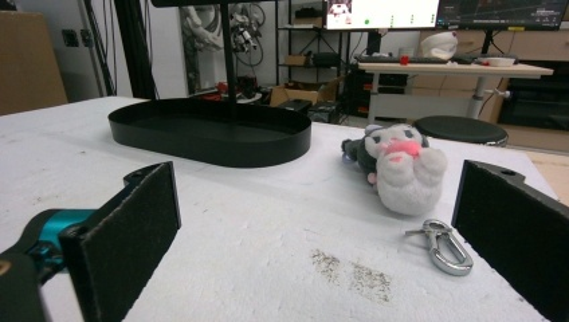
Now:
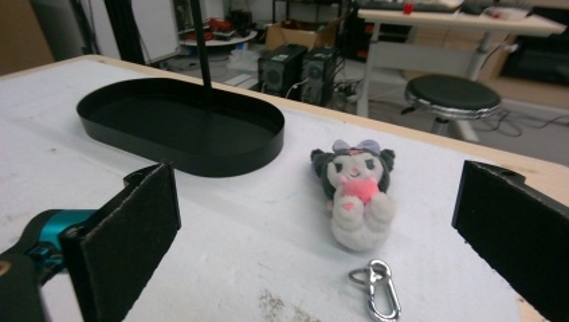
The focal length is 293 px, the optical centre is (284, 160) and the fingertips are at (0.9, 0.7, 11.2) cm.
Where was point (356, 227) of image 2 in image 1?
[408, 180]
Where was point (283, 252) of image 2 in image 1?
[329, 220]
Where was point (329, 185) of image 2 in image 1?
[369, 158]
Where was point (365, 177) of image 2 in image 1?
[406, 141]
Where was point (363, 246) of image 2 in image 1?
[416, 202]
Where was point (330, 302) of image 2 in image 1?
[391, 258]
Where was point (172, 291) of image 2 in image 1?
[214, 253]
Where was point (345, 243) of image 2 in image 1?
[395, 205]
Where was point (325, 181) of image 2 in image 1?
[363, 157]
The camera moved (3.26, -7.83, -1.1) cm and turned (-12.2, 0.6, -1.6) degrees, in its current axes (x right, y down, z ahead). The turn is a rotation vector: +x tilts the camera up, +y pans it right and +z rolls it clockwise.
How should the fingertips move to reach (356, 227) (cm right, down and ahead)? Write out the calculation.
Same point in image 1: (408, 180)
Lens distortion: small
With the camera's turn undone = (408, 180) rotated by (12.2, -0.6, 1.6) degrees = (406, 121)
Parallax in y = 121 - 227 = -106 px
Pixels from centre = 121 - 160 = -39 px
Depth = (focal length * move down - pixels from centre * move ahead) / parallax = (293 * (-7.83) - (-39) * (-1.1)) / (-106) = (-2294.19 - 42.9) / (-106) = -2337.09 / (-106) = 22.0 cm
Right of the camera = (x - centre x) * depth / focal length = (356 - 284) * 22.0 / 293 = 5.4 cm
Down from the camera = (y - centre y) * depth / focal length = (227 - 160) * 22.0 / 293 = 5.0 cm
From the fingertips = (right, down, depth) - fingertips = (5.4, 5.0, 22.0) - (0.9, 0.7, 11.2) = (4.5, 4.3, 10.8) cm
Between the fingers? no
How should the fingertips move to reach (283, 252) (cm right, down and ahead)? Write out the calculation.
Same point in image 1: (329, 220)
Lens distortion: small
With the camera's turn undone = (329, 220) rotated by (12.2, -0.6, 1.6) degrees = (324, 158)
Parallax in y = 158 - 252 = -94 px
Pixels from centre = 158 - 160 = -2 px
Depth = (focal length * move down - pixels from centre * move ahead) / parallax = (293 * (-7.83) - (-2) * (-1.1)) / (-94) = (-2294.19 - 2.2) / (-94) = -2296.39 / (-94) = 24.4 cm
Right of the camera = (x - centre x) * depth / focal length = (283 - 284) * 24.4 / 293 = -0.1 cm
Down from the camera = (y - centre y) * depth / focal length = (252 - 160) * 24.4 / 293 = 7.7 cm
From the fingertips = (right, down, depth) - fingertips = (-0.1, 7.7, 24.4) - (0.9, 0.7, 11.2) = (-1.0, 7.0, 13.2) cm
Between the fingers? no
